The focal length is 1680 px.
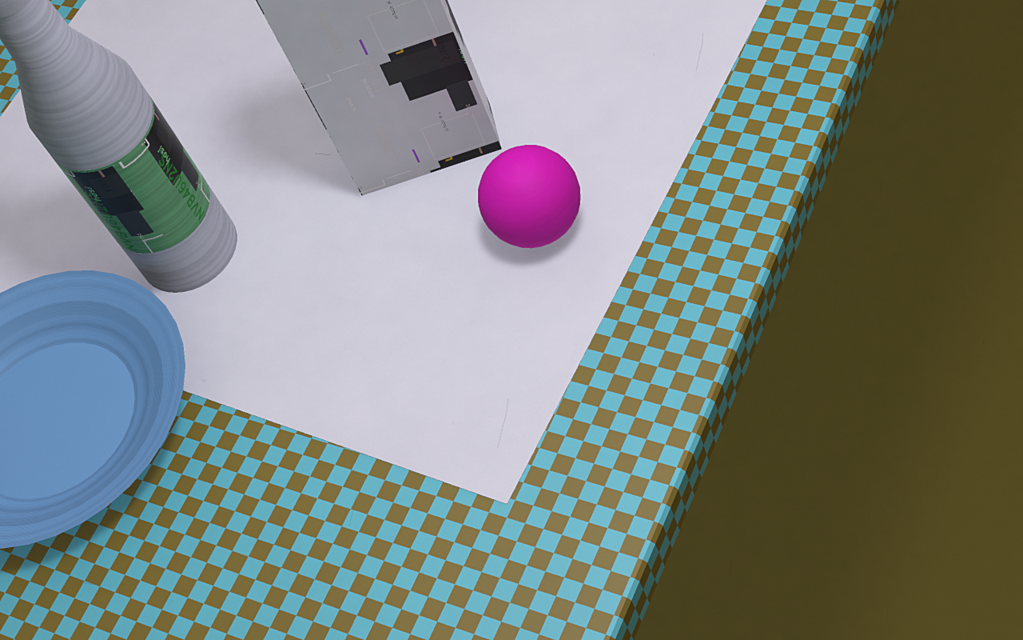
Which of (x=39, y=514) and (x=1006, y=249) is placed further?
(x=1006, y=249)

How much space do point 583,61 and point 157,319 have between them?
11.21 inches

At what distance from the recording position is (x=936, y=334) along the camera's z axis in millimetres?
1737

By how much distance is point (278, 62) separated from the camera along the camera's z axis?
1039 mm

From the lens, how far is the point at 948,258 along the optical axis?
1783mm

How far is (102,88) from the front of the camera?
2.755ft

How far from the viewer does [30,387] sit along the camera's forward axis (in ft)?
3.093

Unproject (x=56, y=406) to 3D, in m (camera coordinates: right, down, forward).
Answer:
(-0.252, 0.048, 0.931)

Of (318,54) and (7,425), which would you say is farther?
(7,425)

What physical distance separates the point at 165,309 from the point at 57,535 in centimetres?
13.5

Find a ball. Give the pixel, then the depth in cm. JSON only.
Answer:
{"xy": [529, 196], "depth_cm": 86.8}

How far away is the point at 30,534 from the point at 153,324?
0.134 m

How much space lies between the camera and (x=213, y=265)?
95.1 cm

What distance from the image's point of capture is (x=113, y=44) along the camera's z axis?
1.087 metres

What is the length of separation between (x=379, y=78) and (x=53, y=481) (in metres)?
0.278

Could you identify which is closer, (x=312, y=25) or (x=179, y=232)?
(x=312, y=25)

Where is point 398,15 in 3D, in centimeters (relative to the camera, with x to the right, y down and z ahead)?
(-5.8, -15.5, 85.7)

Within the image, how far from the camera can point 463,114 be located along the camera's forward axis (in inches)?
36.42
